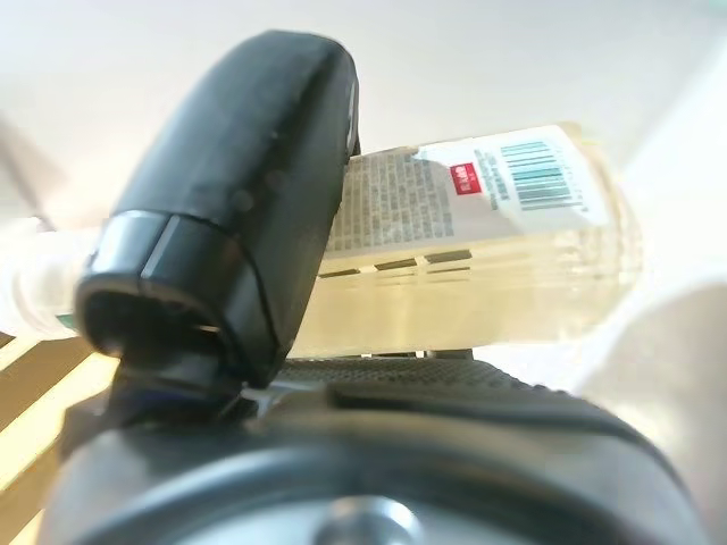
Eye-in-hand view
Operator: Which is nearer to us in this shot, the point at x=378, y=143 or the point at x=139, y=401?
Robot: the point at x=139, y=401
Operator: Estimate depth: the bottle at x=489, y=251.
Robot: 8.3 cm
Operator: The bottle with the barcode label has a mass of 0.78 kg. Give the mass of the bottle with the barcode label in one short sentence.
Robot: The bottle has a mass of 0.78 kg.
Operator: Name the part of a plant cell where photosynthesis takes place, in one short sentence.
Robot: Photosynthesis takes place in the chloroplasts.
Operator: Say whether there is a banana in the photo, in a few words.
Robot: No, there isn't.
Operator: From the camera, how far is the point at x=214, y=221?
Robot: 5.1 cm
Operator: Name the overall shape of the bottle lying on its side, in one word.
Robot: Cylindrical
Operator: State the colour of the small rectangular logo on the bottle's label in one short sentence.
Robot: The small logo is red.
